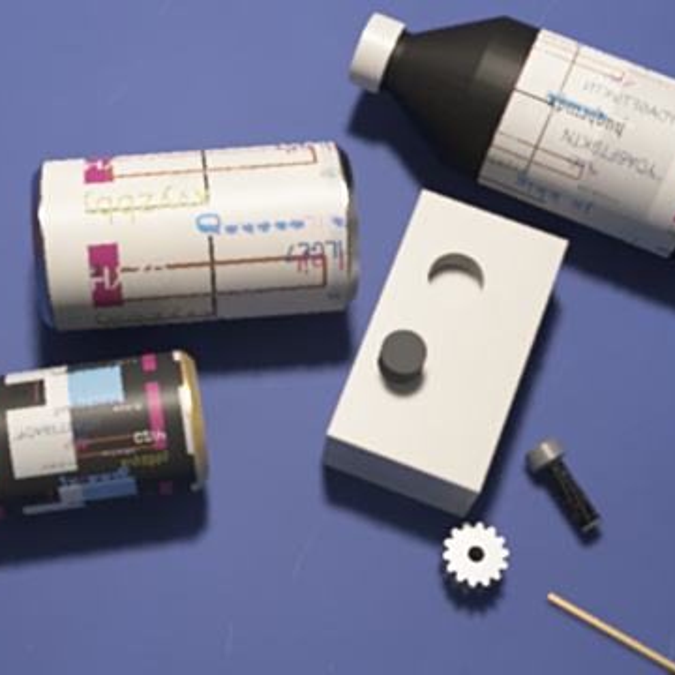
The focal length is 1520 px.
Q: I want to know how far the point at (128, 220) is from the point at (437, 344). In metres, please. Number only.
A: 0.126
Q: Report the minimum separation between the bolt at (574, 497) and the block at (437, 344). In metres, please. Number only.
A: 0.014
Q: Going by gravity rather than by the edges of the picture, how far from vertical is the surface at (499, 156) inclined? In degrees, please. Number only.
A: 22
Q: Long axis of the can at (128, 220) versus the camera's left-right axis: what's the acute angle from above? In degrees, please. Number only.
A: 6
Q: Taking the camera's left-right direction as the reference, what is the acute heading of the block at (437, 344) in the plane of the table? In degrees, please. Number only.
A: 70
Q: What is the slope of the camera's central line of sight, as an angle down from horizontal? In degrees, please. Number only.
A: 69
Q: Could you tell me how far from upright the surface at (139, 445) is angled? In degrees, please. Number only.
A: 59
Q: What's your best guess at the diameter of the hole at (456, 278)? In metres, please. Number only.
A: 0.022
